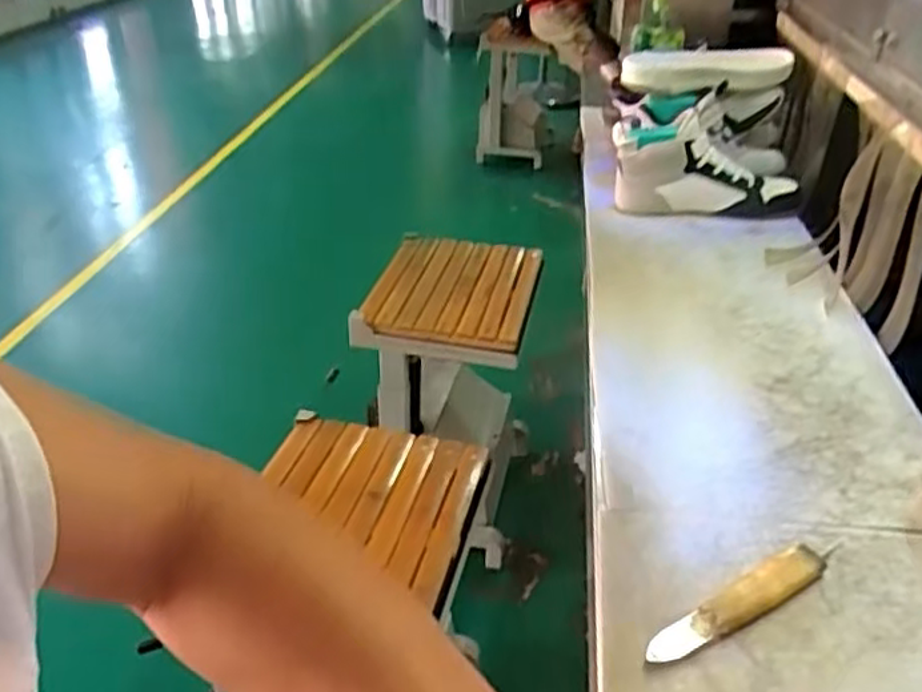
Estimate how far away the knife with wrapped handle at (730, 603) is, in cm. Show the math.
Edge pixels: (653, 664), (834, 543)
Real span ≈ 15.3 cm
Span in pixels = √((834 - 653)² + (664 - 543)²) = 218 px
Focal length ≈ 830 px
Depth = focal length × real span / span in pixels = 830 × 15.3 / 218 = 58.3 cm
